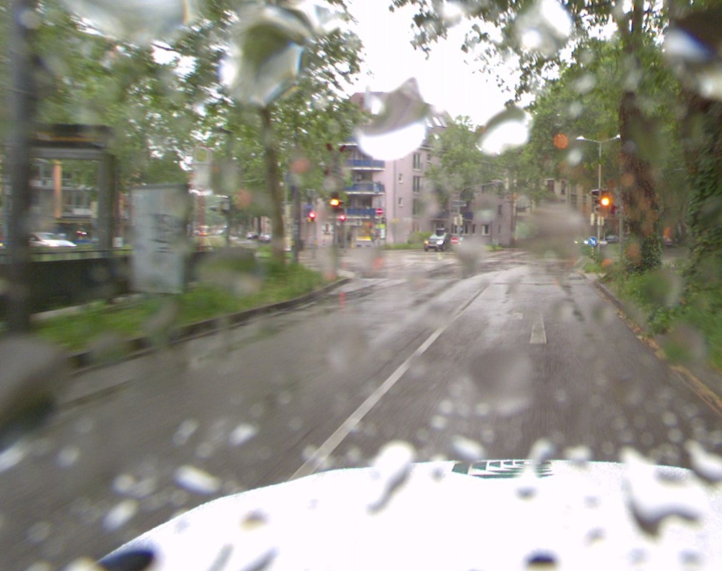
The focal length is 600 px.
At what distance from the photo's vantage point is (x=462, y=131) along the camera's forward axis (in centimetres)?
6703

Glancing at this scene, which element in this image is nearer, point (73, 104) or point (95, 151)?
point (95, 151)

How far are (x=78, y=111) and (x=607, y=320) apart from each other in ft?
97.3

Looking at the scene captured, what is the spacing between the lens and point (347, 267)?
2396cm

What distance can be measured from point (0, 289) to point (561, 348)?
742 cm

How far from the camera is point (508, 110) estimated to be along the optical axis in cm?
1687

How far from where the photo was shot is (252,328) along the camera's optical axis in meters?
10.9

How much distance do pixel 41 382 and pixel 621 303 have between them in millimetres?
9720

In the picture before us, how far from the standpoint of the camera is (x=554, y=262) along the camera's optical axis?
40.7 meters

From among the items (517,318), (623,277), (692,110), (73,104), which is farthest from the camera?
(73,104)

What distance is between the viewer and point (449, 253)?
147 feet

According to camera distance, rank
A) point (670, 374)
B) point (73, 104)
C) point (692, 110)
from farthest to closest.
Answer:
point (73, 104)
point (692, 110)
point (670, 374)

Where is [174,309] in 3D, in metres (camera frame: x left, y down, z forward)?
(2.87, 0.34, 10.85)

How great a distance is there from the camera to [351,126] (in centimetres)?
2319

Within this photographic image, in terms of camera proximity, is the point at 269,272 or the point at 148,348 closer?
the point at 148,348

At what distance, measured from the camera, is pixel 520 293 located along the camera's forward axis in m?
15.1

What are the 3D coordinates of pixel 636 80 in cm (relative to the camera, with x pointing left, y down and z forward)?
(-405, -295, 804)

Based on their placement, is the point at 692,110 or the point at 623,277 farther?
the point at 623,277

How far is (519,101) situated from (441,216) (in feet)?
190

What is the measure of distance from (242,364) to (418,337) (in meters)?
2.68

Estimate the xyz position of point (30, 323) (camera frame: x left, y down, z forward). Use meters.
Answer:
(3.88, 0.42, 8.58)

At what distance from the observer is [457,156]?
67.6 metres

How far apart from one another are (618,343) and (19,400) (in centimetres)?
690
